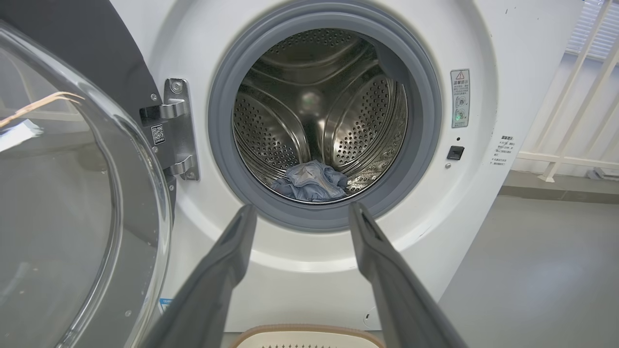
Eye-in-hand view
How far back from the lens is pixel (429, 209) (metres)? Reply in plain English. -> 0.385 meters, roughly.
Looking at this photo, what's the depth of pixel (304, 319) (metres)? Reply in plain English. -> Looks like 0.476 meters.
Which sits closer to the camera, pixel (142, 47) or pixel (204, 224), in this frame? Reply in plain English. -> Pixel (142, 47) is closest.
Find the depth of pixel (270, 98). (Unit: metres) Reply in plain English. -> About 0.600 meters.
What's the camera's distance to pixel (289, 54) (metres)? Reply in plain English. -> About 0.541 meters from the camera.
what is distance of pixel (409, 57) to the camera
(Unit: metres) Reply in plain English. -> Looks like 0.278 meters.
